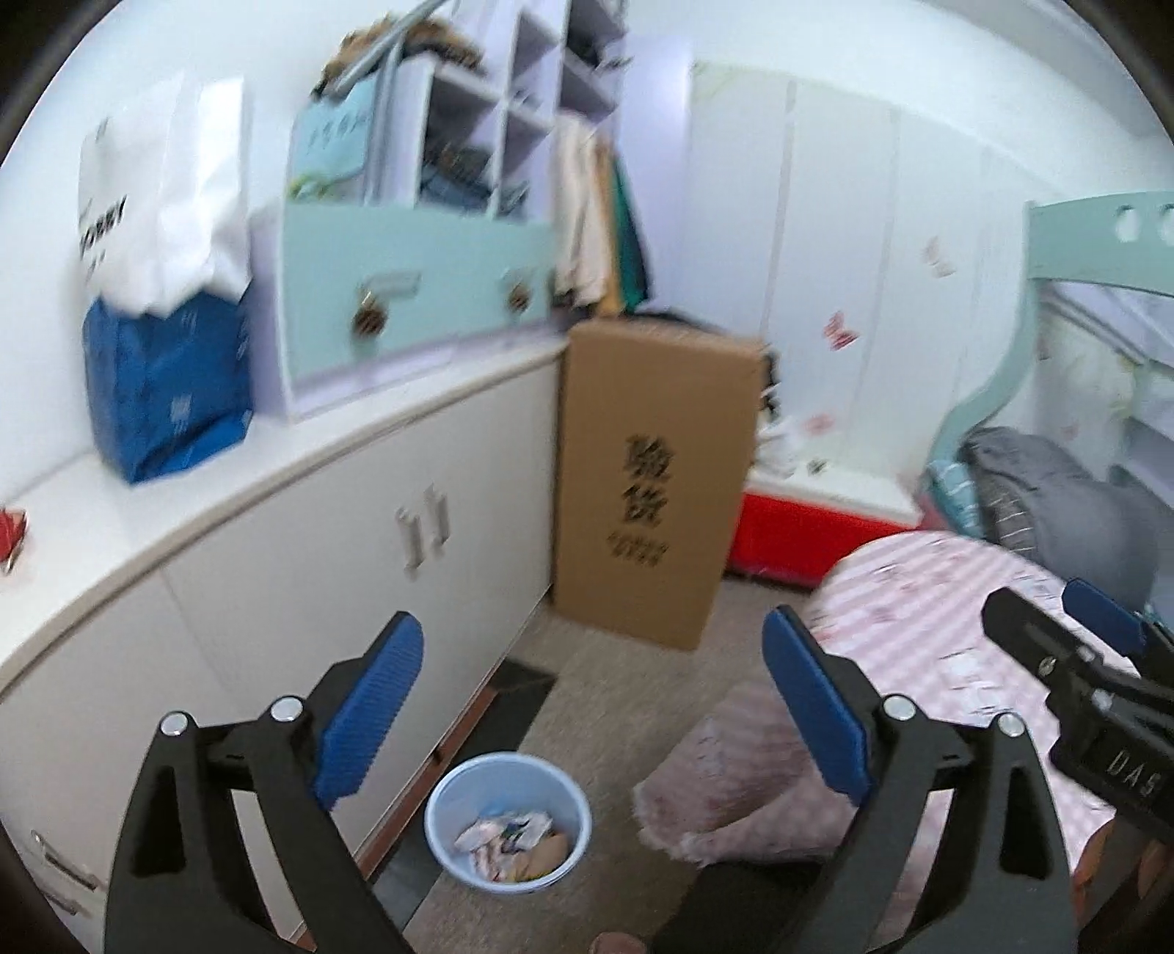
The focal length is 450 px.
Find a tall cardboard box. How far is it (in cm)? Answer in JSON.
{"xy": [662, 402], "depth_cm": 94.4}
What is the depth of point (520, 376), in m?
0.85
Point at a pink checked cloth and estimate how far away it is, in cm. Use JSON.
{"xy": [739, 789], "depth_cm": 38.4}
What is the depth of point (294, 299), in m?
0.43
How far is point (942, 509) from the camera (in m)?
1.24
